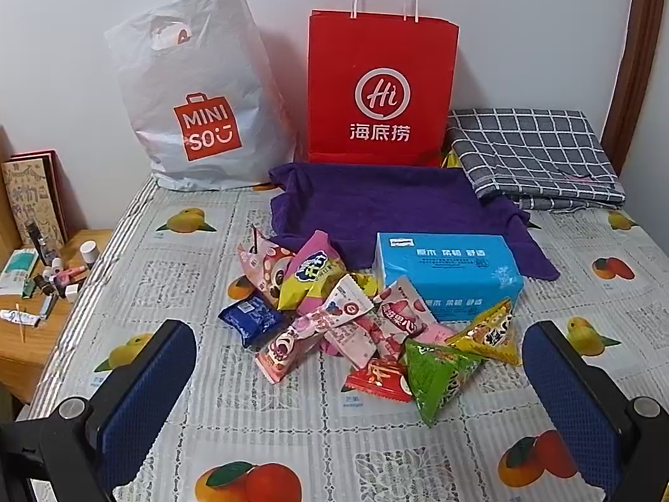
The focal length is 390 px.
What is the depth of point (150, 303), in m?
0.40
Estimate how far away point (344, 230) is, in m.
0.54
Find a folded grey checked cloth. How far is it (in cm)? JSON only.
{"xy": [536, 157], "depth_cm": 67.3}
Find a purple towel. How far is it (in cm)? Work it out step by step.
Pixel: (380, 208)
Endpoints: (270, 211), (528, 226)
Size in pixels = √((528 - 270)² + (226 - 211)²) = 258 px
True size ≈ 35.8 cm
Distance = focal length × true size / size in pixels = 390 × 35.8 / 258 = 54.1 cm
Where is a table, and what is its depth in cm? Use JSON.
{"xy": [264, 414], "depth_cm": 30.2}
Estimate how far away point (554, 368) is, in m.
0.09
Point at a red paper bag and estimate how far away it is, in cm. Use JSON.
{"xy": [382, 100], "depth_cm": 58.9}
